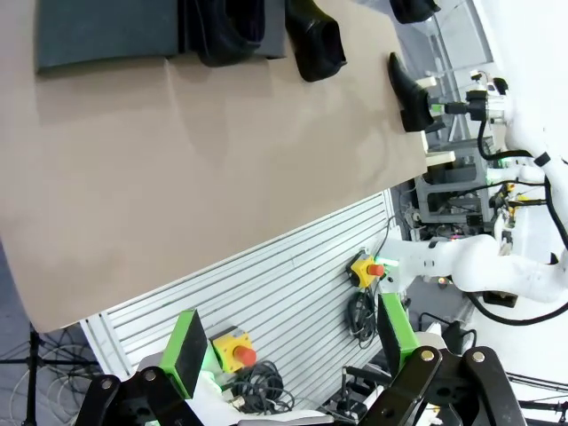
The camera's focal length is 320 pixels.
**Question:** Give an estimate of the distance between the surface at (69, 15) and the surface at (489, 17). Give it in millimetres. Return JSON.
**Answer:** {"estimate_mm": 4328}

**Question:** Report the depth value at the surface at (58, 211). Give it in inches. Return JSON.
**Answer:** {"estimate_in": 14.6}

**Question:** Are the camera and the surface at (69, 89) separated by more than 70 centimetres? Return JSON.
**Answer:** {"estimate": false}

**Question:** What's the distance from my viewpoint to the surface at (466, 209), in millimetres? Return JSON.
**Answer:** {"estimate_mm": 2512}

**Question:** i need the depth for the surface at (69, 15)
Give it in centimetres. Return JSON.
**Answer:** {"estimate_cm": 29.5}

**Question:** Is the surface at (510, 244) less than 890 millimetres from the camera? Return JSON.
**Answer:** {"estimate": false}

